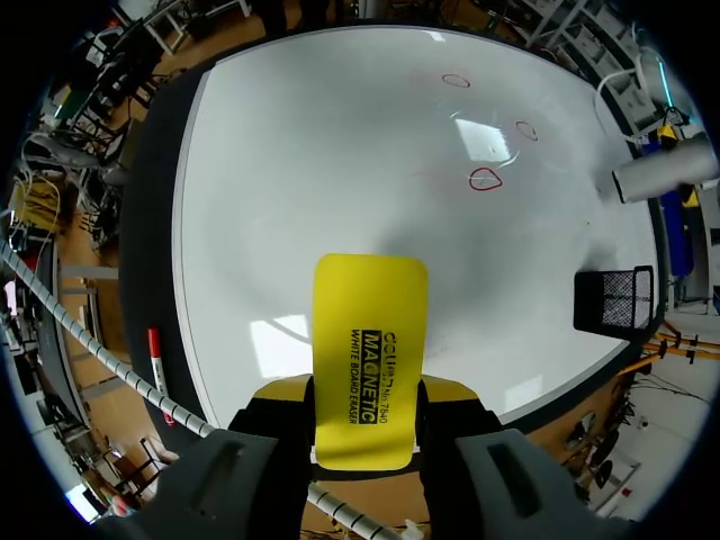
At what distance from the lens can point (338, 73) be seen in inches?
8.39

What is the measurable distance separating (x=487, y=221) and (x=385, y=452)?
0.213 m

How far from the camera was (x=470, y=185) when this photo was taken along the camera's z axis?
0.209 metres

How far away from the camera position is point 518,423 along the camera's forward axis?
205 millimetres

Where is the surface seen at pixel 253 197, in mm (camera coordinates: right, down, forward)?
(-111, -77, 206)

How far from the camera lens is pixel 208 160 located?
8.16 inches

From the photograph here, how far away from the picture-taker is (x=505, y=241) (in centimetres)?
20.8

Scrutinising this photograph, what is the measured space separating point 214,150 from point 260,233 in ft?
0.438

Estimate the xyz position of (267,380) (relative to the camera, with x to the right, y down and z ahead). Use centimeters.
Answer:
(-9.7, 10.3, 20.1)

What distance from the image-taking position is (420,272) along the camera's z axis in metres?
0.094

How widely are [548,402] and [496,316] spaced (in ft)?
0.527

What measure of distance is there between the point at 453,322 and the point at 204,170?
0.314 meters

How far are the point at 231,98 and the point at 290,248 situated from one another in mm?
239

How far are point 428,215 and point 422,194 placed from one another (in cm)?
2.1

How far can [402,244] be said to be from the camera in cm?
20.6

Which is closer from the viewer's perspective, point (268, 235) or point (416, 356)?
point (416, 356)

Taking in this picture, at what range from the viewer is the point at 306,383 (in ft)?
0.281

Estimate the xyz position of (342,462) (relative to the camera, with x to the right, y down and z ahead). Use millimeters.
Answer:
(-11, 86, 84)

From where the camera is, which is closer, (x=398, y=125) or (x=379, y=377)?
(x=379, y=377)

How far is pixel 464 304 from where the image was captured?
20.5cm

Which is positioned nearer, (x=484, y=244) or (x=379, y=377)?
(x=379, y=377)
